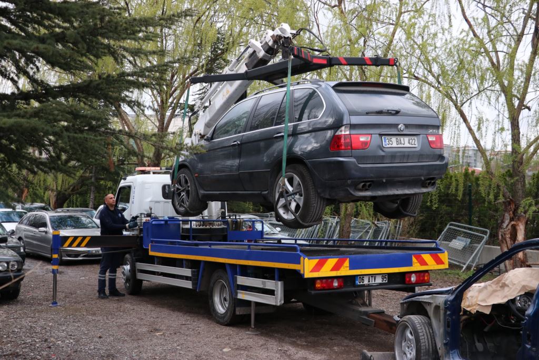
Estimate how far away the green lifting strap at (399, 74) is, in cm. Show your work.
Opposite edges: (396, 60), (399, 84)
Actual span ≈ 29.1 cm
Span in pixels = √((399 - 396)² + (84 - 60)²) = 24 px
Focal length ≈ 560 px
Distance = focal length · actual span / span in pixels = 560 · 29.1 / 24 = 679.0 cm
